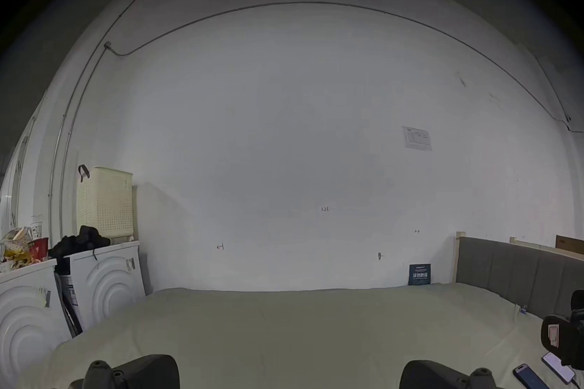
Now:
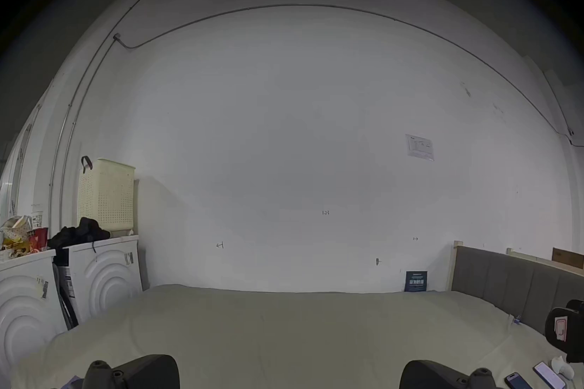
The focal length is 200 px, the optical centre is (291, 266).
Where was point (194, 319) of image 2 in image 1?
[196, 322]
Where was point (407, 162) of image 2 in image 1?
[404, 154]
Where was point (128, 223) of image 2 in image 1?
[128, 229]
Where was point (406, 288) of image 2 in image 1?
[410, 281]
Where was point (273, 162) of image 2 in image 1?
[269, 161]
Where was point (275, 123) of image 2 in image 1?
[270, 122]
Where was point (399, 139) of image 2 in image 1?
[395, 131]
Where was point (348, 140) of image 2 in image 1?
[343, 134]
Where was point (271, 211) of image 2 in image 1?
[270, 210]
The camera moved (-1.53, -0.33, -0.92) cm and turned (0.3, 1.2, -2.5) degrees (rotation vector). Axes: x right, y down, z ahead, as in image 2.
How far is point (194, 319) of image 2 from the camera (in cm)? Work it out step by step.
Same point in image 1: (196, 322)
Lens distortion: too large to triangulate
Depth by eye ≈ 73.5 cm
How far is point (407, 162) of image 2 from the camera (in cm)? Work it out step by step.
Same point in image 1: (404, 154)
Lens distortion: too large to triangulate
Depth by eye ≈ 104.1 cm
